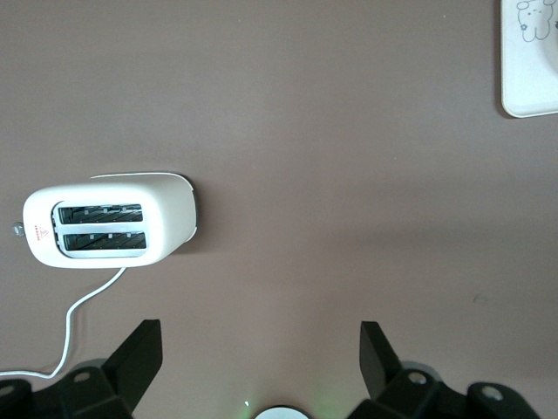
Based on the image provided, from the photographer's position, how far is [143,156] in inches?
24.96

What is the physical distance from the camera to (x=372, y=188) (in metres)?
0.622

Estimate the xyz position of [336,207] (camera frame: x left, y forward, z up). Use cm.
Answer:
(-10.1, 63.2, 1.1)

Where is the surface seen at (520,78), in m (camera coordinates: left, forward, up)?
(-0.403, 0.567, 0.227)

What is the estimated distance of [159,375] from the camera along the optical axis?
0.725 metres

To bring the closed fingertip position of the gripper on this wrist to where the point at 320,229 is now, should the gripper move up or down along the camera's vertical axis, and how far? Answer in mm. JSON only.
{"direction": "up", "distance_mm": 32}

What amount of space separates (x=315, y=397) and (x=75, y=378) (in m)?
0.707

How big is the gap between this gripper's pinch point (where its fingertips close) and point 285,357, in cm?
58.5

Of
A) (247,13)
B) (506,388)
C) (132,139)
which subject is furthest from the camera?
(132,139)

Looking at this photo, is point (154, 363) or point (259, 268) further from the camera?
point (259, 268)

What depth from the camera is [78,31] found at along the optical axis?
59.7 centimetres

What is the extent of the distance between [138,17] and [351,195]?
1.617ft

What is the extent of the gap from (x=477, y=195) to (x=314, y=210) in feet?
0.979

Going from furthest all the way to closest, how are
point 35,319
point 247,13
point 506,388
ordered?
point 35,319 > point 247,13 > point 506,388

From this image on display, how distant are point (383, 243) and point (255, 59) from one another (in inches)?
16.07

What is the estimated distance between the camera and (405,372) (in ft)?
0.379

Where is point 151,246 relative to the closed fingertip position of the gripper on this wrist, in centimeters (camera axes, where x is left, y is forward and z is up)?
(18.5, 34.0, 1.2)

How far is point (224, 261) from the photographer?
2.183 ft

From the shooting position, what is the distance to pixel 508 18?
55.1cm

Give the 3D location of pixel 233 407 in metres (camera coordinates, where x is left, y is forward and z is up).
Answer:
(0.105, 0.729, -0.421)

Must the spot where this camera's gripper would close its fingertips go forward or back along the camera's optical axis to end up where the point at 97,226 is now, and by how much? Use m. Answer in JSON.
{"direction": "forward", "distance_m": 0.359}

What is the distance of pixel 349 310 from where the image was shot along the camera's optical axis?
0.670 metres

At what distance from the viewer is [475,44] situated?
565mm

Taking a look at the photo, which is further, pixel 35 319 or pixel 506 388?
pixel 35 319

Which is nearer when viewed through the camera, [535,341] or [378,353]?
[378,353]

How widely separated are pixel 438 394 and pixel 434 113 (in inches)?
22.99

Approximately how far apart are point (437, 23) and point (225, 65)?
1.202 feet
